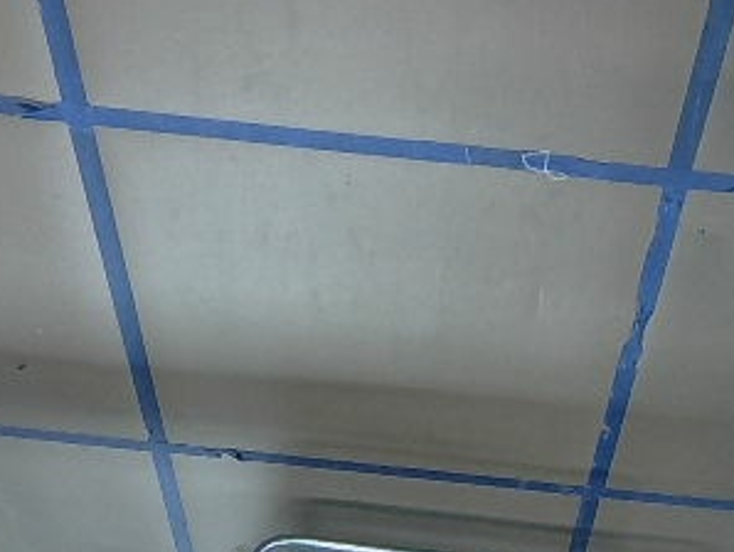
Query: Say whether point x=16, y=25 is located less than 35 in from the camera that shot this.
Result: Yes
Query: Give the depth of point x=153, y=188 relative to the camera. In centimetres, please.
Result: 49.2 cm
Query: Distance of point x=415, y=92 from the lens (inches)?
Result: 17.0 in
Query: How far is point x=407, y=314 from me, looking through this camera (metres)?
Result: 0.530 m
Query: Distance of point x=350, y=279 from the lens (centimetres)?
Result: 51.8 cm
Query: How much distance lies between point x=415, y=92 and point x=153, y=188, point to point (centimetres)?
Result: 12.8 cm
